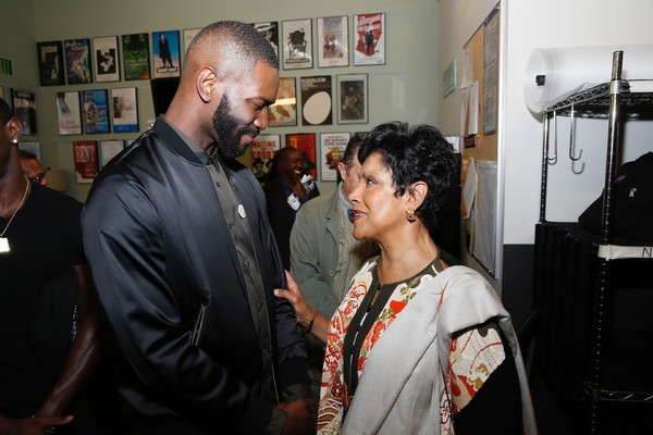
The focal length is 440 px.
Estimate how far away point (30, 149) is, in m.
5.016
